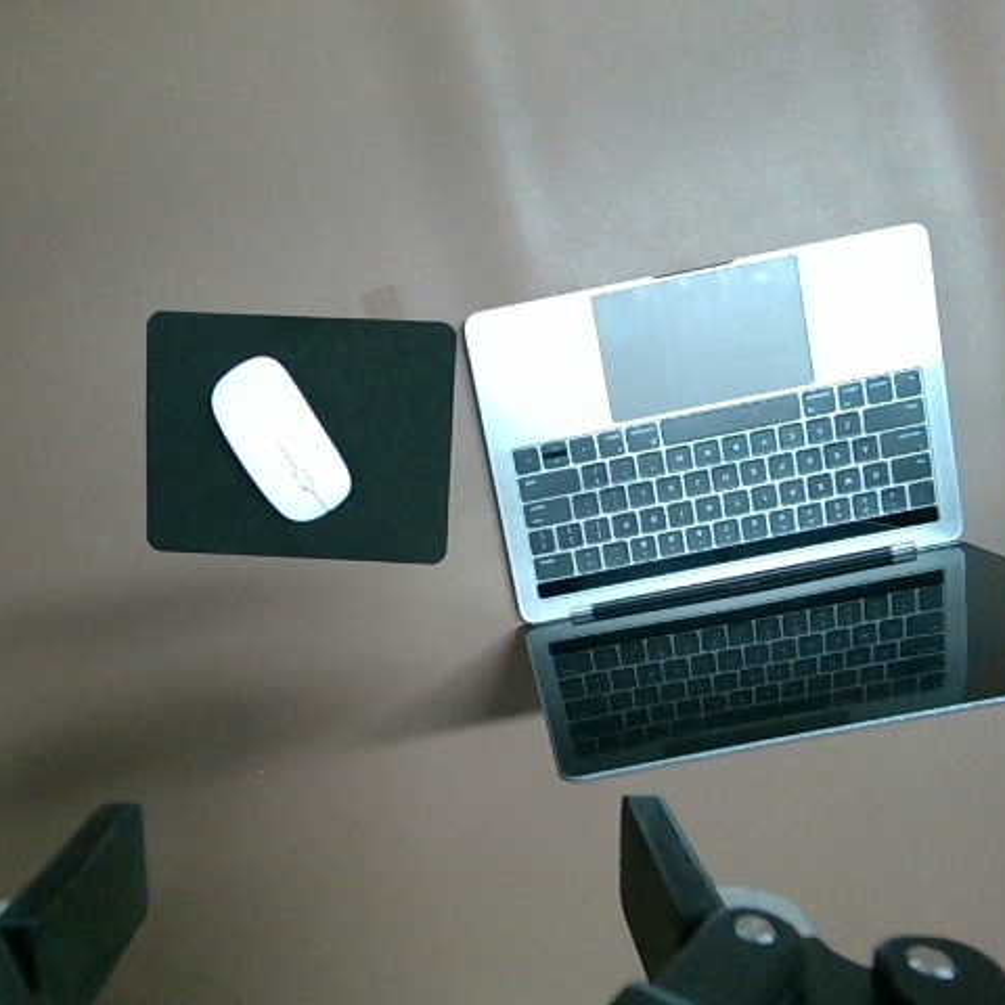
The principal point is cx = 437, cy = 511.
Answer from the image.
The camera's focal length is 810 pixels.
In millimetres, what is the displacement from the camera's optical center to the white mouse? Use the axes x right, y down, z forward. (-105, -50, 525)
